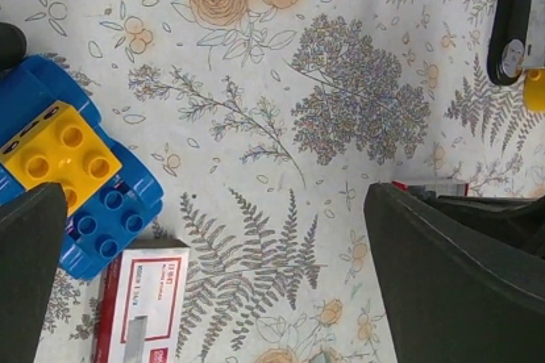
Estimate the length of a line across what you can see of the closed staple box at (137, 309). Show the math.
Actual size ≈ 4.0 cm
Edges: (101, 305), (179, 315)
Size in pixels = √((179 - 101)² + (315 - 305)²) = 79 px
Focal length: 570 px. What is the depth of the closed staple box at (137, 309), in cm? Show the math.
Depth = focal length × actual size / size in pixels = 570 × 4.0 / 79 = 28.9 cm
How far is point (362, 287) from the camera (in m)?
0.382
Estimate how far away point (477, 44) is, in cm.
41.3
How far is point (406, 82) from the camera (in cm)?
37.8
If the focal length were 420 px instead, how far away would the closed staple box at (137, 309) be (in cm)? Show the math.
Depth = focal length × actual size / size in pixels = 420 × 4.0 / 79 = 21.3 cm
